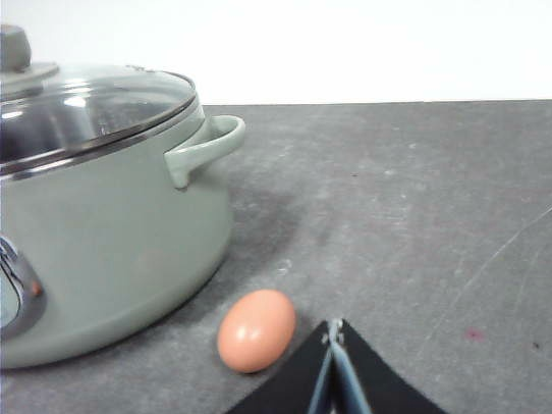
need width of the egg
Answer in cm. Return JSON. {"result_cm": 6}
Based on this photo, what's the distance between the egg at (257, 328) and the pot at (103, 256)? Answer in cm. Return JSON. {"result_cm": 10}
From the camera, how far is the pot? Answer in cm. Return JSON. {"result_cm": 27}
